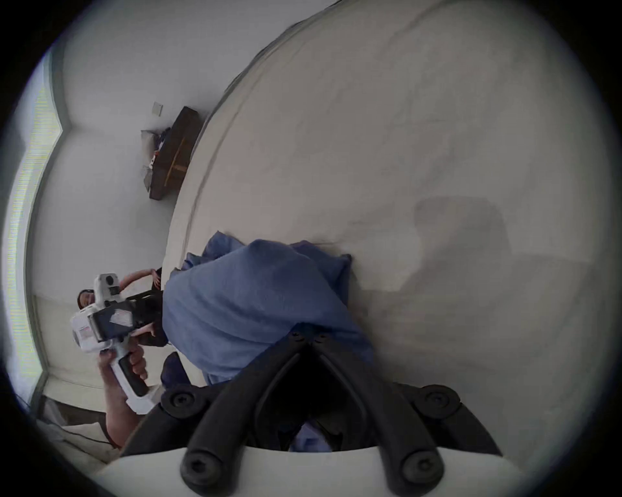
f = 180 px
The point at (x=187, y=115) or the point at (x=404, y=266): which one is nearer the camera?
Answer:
point at (x=404, y=266)
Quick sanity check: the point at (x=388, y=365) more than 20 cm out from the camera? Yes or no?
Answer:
no
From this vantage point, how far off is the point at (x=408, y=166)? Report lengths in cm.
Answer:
9.3
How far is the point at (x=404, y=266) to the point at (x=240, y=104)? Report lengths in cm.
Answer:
56.1
